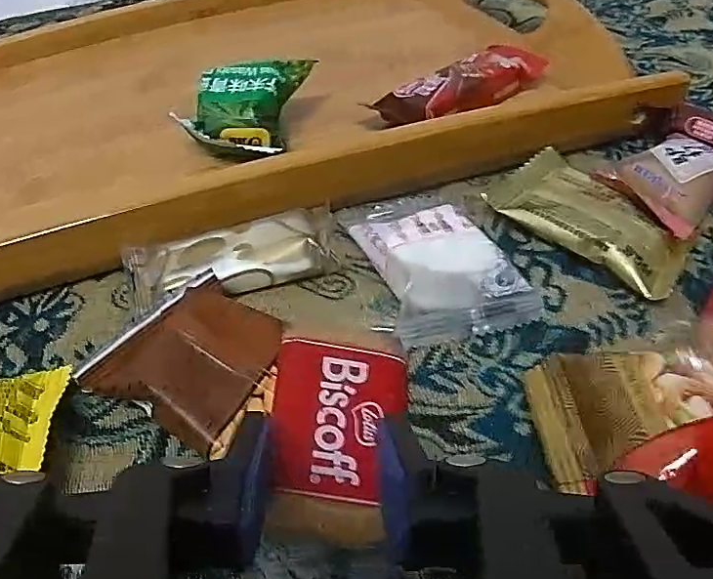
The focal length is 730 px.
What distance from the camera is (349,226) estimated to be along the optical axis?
0.25 meters

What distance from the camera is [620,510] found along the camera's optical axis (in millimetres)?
85

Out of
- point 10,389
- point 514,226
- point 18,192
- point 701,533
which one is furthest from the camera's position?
point 18,192

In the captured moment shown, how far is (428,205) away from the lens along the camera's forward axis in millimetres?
238

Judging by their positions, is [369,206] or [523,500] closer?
[523,500]

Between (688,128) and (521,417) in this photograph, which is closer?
(521,417)

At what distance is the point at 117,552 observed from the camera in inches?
3.02

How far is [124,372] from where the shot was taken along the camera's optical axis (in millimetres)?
189

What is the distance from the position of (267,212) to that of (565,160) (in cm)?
12.7

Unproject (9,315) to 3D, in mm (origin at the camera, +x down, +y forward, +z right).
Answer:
(10, 234, -121)

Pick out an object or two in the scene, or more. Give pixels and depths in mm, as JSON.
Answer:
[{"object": "wooden tray", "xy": [57, 145], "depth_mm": 312}, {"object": "red Biscoff pack", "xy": [340, 435], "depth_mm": 149}]

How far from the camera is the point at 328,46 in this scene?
0.38 m

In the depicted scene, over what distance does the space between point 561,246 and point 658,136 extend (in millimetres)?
95

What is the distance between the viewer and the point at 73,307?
0.23m

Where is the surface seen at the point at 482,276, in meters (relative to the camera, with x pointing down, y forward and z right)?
(-0.004, 0.215, 0.038)

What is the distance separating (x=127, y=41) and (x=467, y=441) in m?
0.34

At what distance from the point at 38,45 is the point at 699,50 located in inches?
15.99

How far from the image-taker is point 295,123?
1.007 feet
